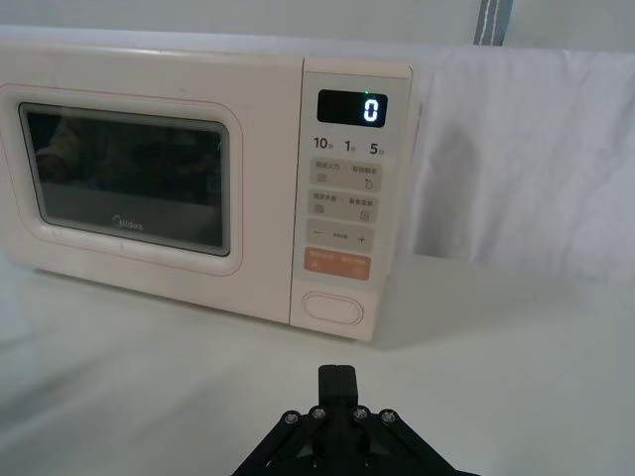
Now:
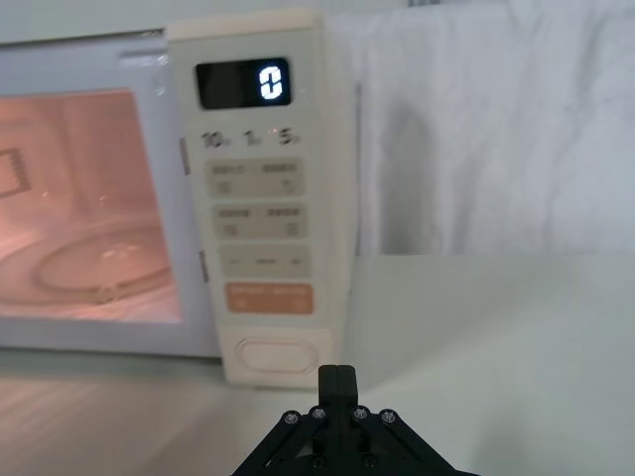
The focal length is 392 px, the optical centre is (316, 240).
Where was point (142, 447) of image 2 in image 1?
[225, 356]
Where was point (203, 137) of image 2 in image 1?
[314, 140]
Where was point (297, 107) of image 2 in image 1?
[385, 130]
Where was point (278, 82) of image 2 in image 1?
[376, 111]
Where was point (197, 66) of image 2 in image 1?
[321, 91]
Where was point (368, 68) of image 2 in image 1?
[431, 93]
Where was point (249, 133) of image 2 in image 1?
[348, 142]
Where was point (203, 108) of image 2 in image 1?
[318, 120]
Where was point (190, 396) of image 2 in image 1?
[258, 330]
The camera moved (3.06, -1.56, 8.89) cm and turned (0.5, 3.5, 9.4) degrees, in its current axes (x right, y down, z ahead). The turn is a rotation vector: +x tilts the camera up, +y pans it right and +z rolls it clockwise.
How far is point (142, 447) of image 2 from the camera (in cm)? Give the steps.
Match in image 1: (225, 356)
Lens distortion: small
Corrected for the turn = (225, 356) rotated by (-0.5, -3.5, -9.4) degrees = (220, 377)
Parallax in x = 220 - 142 = 78 px
Pixels from centre = 220 - 316 = -96 px
Depth = (focal length × move right - pixels from centre × move ahead) / parallax = (392 × 3.06 - (-96) × 8.89) / 78 = (1199.52 - (-853.44)) / 78 = 2052.96 / 78 = 26.3 cm
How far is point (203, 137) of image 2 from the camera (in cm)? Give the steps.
Match in image 1: (314, 140)
Lens distortion: small
Corrected for the turn = (314, 140) rotated by (-0.5, -3.5, -9.4) degrees = (274, 147)
Parallax in x = 274 - 203 = 71 px
Pixels from centre = 274 - 316 = -42 px
Depth = (focal length × move right - pixels from centre × move ahead) / parallax = (392 × 3.06 - (-42) × 8.89) / 71 = (1199.52 - (-373.38)) / 71 = 1572.9 / 71 = 22.2 cm
